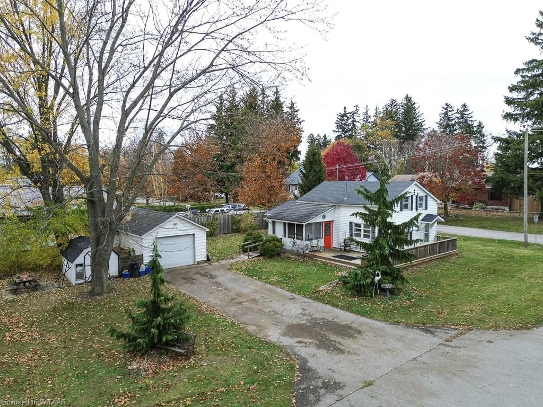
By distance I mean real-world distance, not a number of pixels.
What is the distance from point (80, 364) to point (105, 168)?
8.07m

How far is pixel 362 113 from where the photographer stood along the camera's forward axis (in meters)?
70.0

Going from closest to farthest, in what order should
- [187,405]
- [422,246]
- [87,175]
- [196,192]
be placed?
[187,405], [196,192], [87,175], [422,246]

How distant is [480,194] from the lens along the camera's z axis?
37094 mm

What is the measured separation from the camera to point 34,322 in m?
10.8

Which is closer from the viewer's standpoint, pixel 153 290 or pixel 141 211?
pixel 153 290

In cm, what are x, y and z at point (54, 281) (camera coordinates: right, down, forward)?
(-1003, 361, 1583)

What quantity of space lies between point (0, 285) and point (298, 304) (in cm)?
1312

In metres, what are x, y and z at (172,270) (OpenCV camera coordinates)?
(-5.13, 3.47, 17.75)

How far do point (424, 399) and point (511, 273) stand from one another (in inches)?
519

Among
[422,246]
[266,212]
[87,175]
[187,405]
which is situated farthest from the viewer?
[266,212]

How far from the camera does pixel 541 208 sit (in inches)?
1324

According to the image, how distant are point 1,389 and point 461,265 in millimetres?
19364

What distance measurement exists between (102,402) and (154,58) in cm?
991

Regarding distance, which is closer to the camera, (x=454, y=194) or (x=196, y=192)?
(x=196, y=192)

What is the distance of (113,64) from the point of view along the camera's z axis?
12.2 m

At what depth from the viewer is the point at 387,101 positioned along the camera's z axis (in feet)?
227

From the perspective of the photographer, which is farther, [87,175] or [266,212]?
[266,212]

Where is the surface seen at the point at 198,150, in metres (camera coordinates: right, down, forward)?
(-2.39, -1.75, 11.27)

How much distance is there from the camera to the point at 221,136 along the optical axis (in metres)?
12.2

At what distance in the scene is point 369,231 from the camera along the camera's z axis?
20.6 m

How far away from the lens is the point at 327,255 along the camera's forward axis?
19781mm

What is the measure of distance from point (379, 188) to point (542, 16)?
31.9 m
